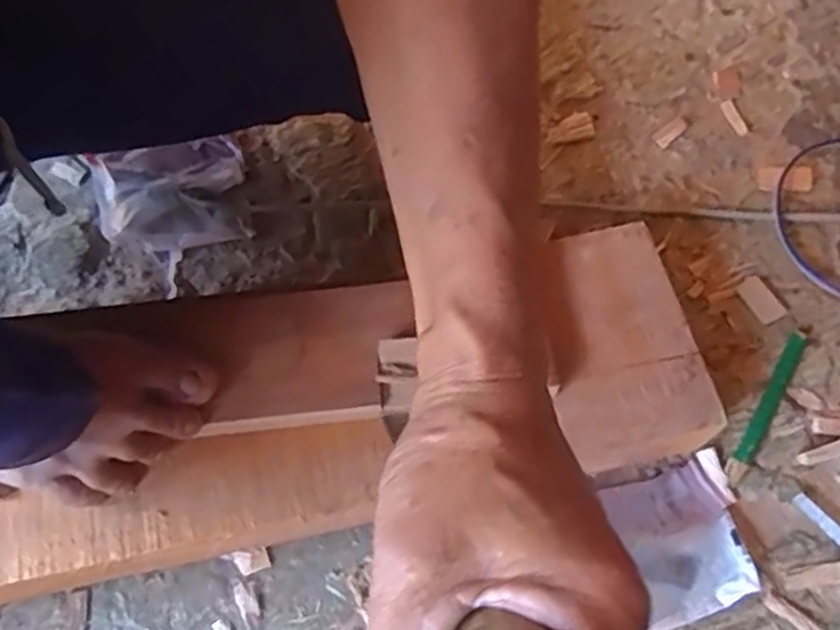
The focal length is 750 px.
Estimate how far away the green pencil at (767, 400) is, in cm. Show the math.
Edge pixels: (803, 334), (730, 484)
Real size across the view ≈ 11.8 cm
Size in the image = sqrt((803 - 730)^2 + (484 - 334)^2) = 167 px
Distance = focal length * real size / size in the image = 750 * 11.8 / 167 = 53.0 cm
